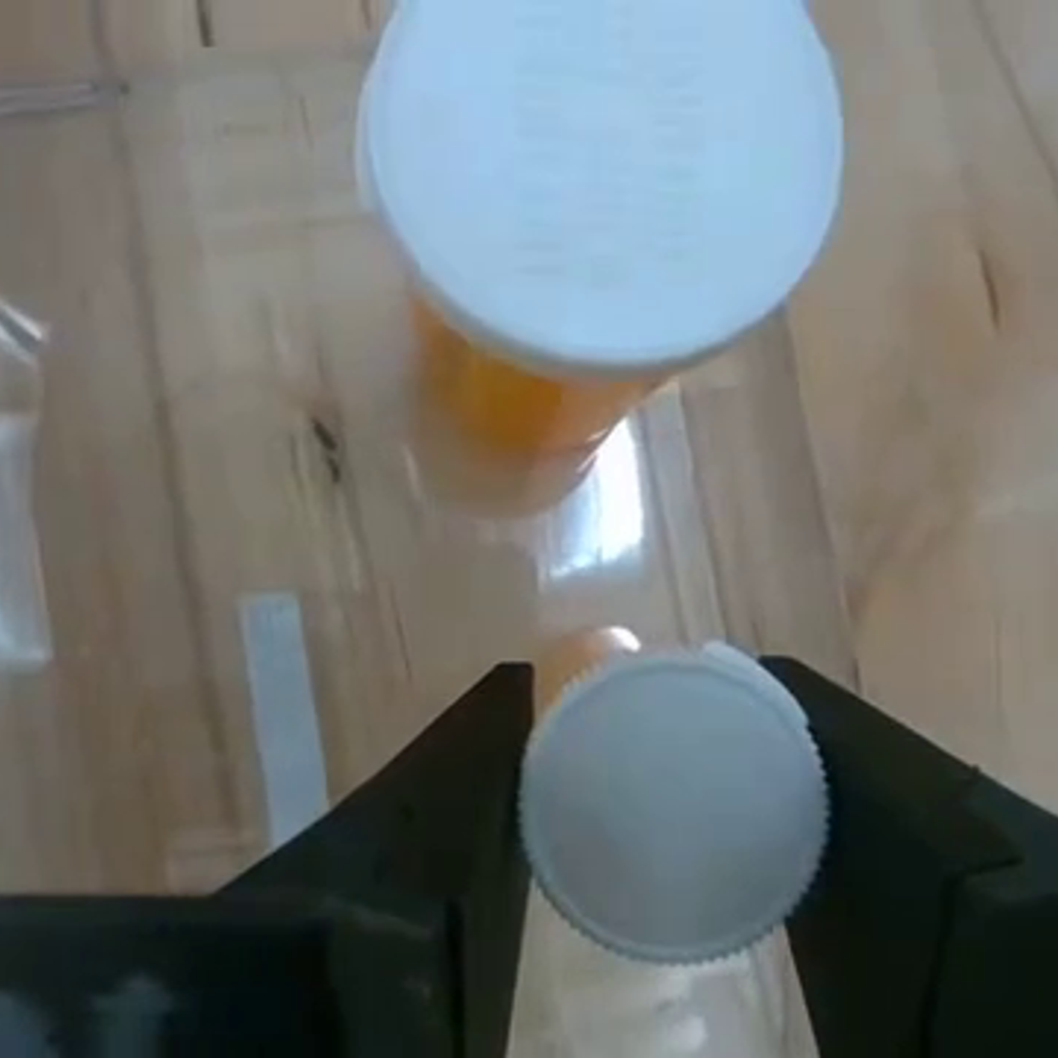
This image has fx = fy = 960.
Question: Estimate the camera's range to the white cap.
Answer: 0.083 m

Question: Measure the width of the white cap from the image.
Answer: 0.026 m

